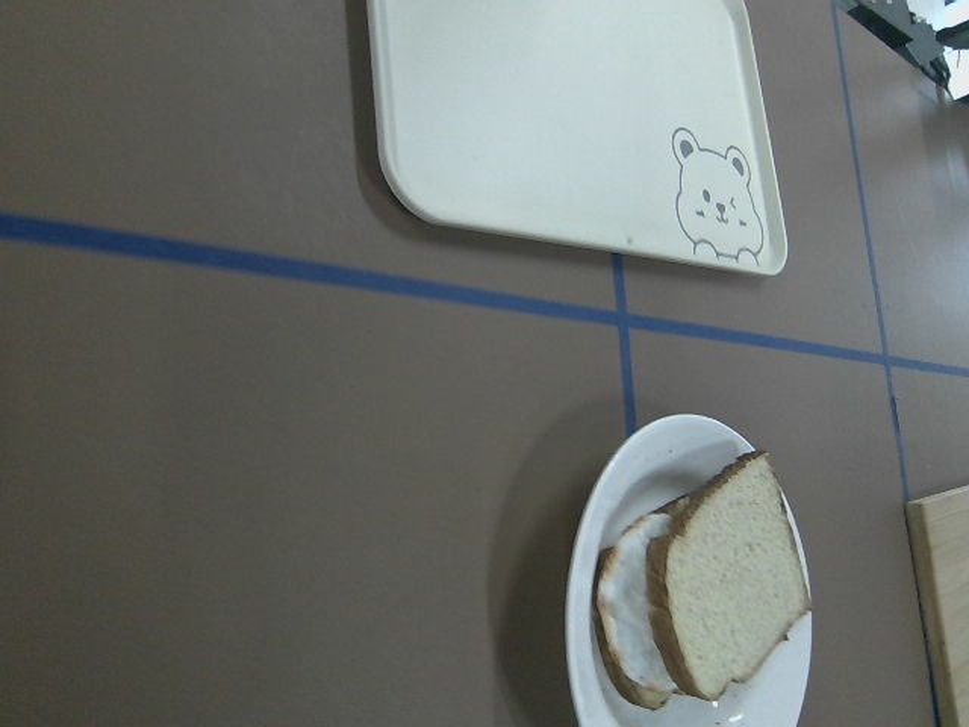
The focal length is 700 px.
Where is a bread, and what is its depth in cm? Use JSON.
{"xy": [724, 579], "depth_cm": 38.4}
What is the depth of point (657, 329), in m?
0.475
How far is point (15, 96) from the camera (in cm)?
25.7
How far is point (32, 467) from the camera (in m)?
0.243
